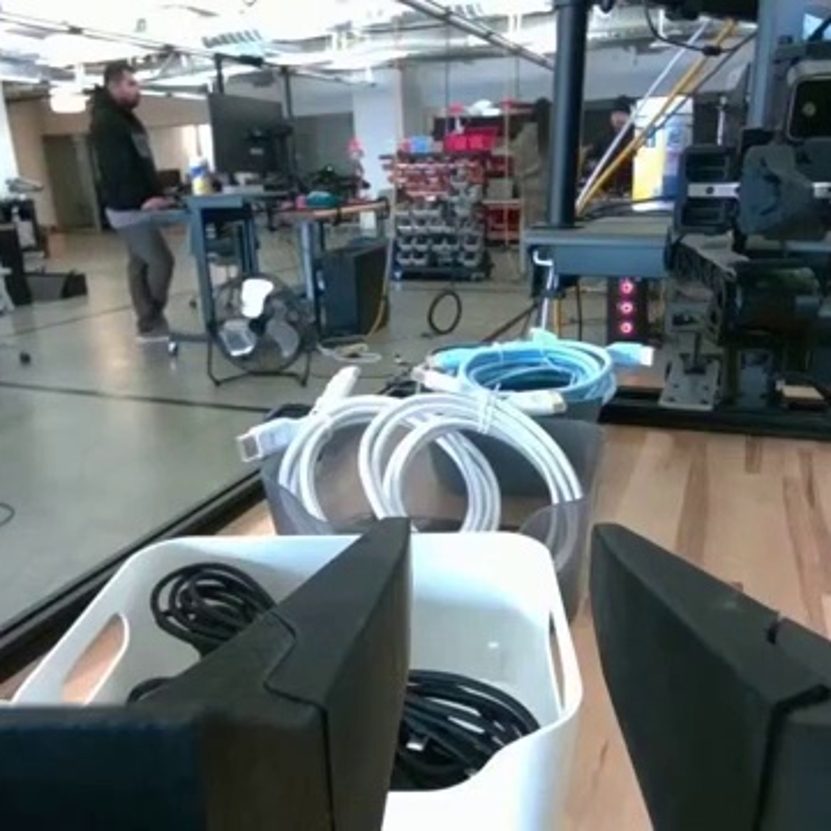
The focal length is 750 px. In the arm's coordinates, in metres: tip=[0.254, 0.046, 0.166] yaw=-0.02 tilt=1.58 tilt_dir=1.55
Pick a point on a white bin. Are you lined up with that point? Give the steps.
White bin: pixel (490, 631)
Where the gripper would land if it went straight down: below the picture
Gap right in the picture ≈ 0.006 m
Gap up in the picture ≈ 0.174 m
Picture right, in the arm's axes = (cos(yaw), sin(yaw)) = (cos(-0.02), sin(-0.02)) = (1.000, -0.020)
Picture up, in the arm's axes = (-sin(yaw), cos(yaw)) = (0.020, 1.000)
Move = gap right · picture right + gap up · picture up = 0.006 · (1.000, -0.020) + 0.174 · (0.020, 1.000) = (0.009, 0.174) m
Target = tip + move = (0.254, 0.046) + (0.009, 0.174) = (0.263, 0.220) m
Length of the move = √(0.009² + 0.174²) = 0.174 m
Lined up (within 0.02 m)? 0.174 ≥ 0.02, so no
